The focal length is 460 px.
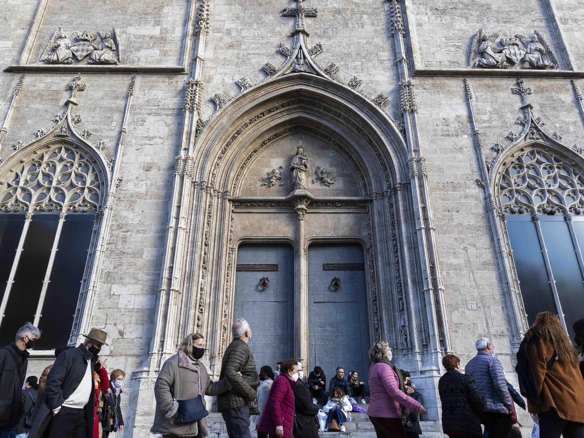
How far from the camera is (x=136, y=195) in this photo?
11680 mm

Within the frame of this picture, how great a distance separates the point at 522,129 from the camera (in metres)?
12.7

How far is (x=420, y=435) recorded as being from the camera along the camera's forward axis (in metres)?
8.47

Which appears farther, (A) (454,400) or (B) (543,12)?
(B) (543,12)

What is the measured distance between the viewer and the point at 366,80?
13.4 m

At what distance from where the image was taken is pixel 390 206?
40.5ft

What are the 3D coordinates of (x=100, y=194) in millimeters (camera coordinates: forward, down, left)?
(12069, -653, 5003)

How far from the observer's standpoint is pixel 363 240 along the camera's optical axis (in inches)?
499

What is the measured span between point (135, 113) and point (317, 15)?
6515 millimetres

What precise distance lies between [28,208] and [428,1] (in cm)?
1352

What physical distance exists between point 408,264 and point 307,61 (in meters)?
6.73

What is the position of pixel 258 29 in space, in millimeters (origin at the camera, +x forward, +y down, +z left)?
(14319, -5897, 1051)

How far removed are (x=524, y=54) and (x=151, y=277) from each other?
12.6 m

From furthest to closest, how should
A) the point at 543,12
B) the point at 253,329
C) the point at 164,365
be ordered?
the point at 543,12 > the point at 253,329 > the point at 164,365

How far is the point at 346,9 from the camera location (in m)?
14.7

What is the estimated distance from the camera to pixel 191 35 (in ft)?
46.4

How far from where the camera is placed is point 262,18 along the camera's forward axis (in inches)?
572

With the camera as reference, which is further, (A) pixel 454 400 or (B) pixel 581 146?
(B) pixel 581 146

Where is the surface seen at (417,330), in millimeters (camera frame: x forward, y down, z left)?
(10460, 2538, -2852)

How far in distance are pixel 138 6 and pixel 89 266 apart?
8.84 meters

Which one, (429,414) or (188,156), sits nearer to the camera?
(429,414)

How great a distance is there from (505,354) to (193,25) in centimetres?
1260

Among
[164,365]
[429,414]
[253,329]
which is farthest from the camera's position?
[253,329]
